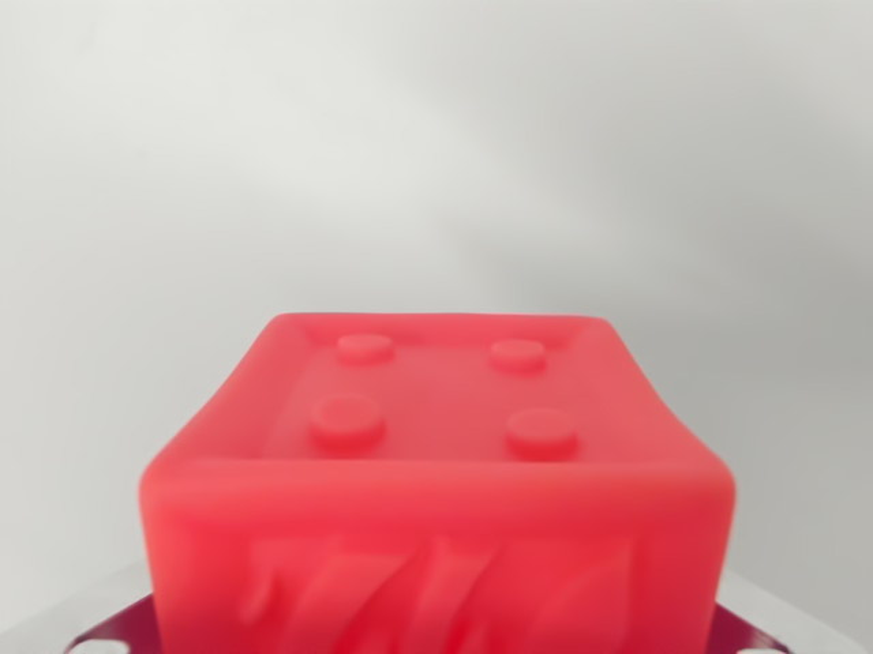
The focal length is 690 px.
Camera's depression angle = 74°
